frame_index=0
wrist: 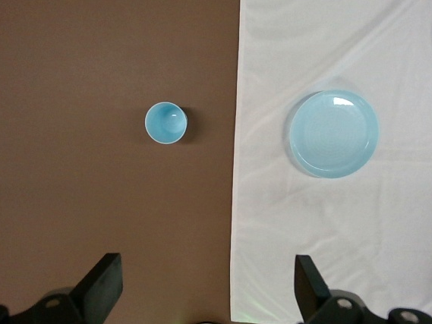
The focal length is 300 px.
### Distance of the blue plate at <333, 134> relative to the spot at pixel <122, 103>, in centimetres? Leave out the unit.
44.6

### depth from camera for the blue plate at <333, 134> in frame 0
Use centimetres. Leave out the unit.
60.5

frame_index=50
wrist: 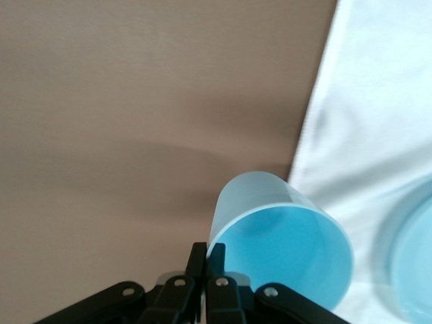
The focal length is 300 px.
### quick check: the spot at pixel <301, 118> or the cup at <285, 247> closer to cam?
cup at <285, 247>

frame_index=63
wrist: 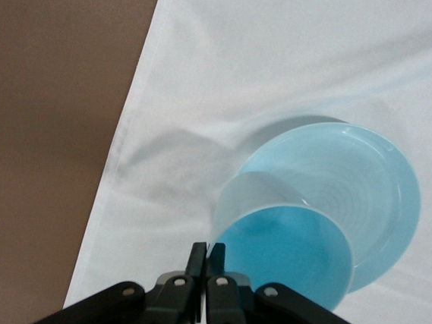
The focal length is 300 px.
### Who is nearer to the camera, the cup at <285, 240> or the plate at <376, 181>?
cup

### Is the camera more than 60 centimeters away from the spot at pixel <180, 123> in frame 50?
No.

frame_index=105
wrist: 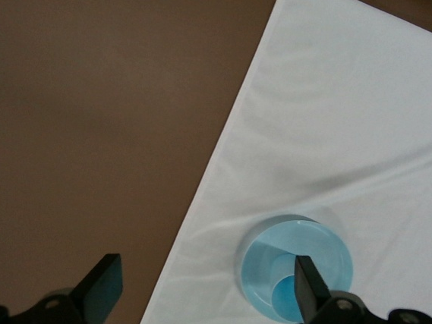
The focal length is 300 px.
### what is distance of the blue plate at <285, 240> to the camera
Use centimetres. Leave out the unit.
47.9

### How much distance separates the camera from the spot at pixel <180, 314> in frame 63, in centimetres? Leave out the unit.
9.4

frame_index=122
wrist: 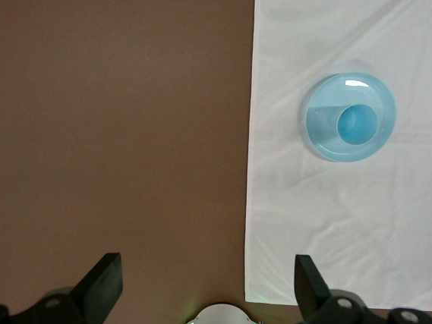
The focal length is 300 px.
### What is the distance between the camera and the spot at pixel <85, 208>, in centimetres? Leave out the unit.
68.3

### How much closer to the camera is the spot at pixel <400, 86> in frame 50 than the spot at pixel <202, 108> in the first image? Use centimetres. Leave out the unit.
37.2

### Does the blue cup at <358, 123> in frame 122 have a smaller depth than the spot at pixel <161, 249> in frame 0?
Yes.

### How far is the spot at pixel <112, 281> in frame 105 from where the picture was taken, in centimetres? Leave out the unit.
14.3

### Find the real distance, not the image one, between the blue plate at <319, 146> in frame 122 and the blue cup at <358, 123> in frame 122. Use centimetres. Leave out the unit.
8.7

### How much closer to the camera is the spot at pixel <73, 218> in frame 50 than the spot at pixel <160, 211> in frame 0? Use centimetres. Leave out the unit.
37.3

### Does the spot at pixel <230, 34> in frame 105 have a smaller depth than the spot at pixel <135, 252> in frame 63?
No.

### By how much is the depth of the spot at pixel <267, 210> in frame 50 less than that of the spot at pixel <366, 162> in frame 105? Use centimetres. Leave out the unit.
23.6

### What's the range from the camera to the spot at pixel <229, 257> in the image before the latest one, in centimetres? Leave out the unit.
49.4

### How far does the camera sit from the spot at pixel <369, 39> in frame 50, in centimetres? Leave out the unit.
23.3

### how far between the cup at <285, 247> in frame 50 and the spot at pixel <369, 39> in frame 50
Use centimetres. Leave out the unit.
18.0

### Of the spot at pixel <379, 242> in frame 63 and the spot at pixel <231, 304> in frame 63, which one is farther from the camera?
spot at pixel <379, 242> in frame 63

